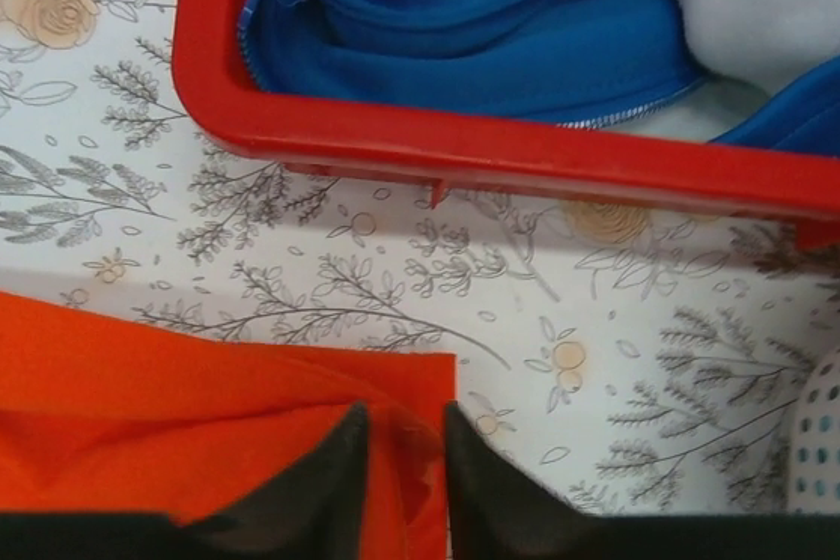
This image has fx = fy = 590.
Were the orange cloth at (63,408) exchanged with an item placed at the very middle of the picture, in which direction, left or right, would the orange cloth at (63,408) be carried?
right
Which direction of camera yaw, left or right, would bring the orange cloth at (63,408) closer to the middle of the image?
left
